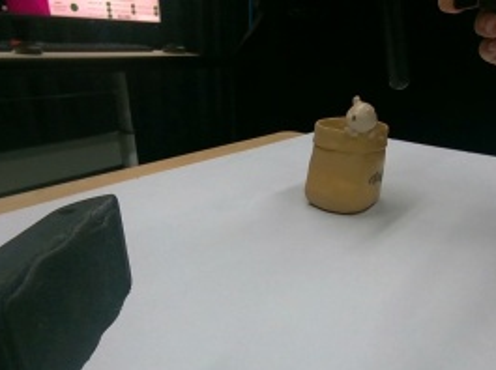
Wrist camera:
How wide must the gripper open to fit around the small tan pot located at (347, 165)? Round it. 0.07 metres
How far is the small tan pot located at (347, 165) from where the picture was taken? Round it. 0.37 metres
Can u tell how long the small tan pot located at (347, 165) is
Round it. 0.11 metres
